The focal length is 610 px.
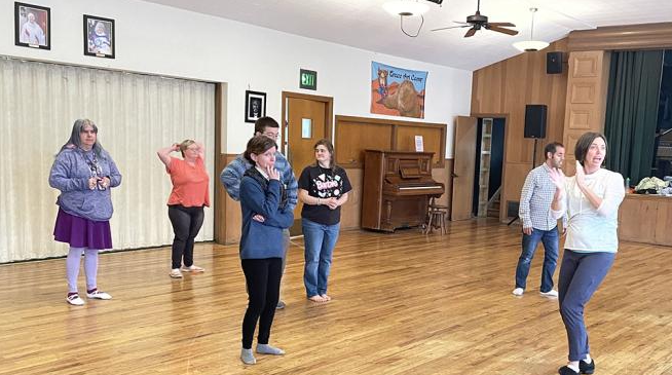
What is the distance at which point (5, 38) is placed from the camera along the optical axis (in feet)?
18.2

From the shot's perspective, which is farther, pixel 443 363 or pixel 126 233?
pixel 126 233

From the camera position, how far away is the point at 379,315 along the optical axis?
15.3ft

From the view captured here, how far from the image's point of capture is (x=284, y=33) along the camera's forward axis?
804 centimetres

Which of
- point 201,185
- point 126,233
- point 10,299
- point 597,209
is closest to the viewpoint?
point 597,209

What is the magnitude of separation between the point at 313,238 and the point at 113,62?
10.5 ft

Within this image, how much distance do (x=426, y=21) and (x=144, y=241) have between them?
15.5 feet

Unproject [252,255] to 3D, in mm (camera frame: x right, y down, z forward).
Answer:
(-453, 367, 3289)

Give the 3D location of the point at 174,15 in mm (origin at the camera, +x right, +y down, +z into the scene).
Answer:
(-1819, -1929, 6827)

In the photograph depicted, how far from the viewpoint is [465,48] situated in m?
9.94

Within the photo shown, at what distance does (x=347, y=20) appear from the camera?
7907 mm

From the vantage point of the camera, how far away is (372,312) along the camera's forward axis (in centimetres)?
473

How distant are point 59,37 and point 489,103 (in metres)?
7.72

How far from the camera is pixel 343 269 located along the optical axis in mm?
6369

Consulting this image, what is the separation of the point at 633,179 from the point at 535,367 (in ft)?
24.2

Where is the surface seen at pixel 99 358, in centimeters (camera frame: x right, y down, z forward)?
(-139, 100, 356)

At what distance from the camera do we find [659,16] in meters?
8.60

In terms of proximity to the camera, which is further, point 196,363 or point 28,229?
point 28,229

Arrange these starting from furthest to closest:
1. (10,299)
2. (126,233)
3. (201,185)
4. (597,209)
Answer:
1. (126,233)
2. (201,185)
3. (10,299)
4. (597,209)

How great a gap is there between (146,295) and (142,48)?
2911 mm

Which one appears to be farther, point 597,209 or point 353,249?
point 353,249

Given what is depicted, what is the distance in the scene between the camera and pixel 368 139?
9.66 m

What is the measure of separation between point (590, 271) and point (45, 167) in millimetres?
5233
